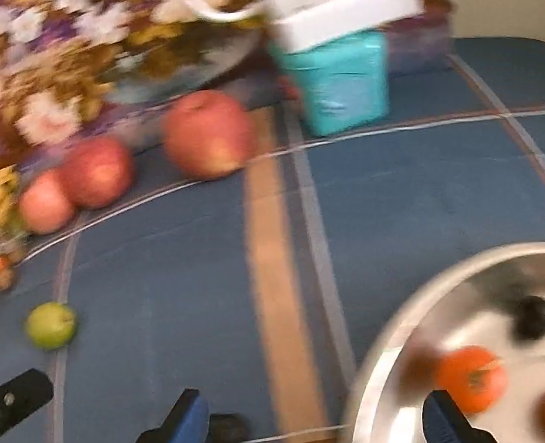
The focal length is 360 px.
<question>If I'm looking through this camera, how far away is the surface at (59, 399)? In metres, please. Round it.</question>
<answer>0.23 metres</answer>
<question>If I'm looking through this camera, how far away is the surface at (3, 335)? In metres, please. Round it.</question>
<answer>0.30 metres</answer>
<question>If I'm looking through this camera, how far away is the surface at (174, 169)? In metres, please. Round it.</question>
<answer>0.34 metres</answer>
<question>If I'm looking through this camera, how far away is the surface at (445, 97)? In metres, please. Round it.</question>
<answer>0.30 metres</answer>
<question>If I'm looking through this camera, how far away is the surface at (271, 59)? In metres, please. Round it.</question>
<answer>0.33 metres</answer>
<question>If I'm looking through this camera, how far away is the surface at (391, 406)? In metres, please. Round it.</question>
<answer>0.15 metres</answer>
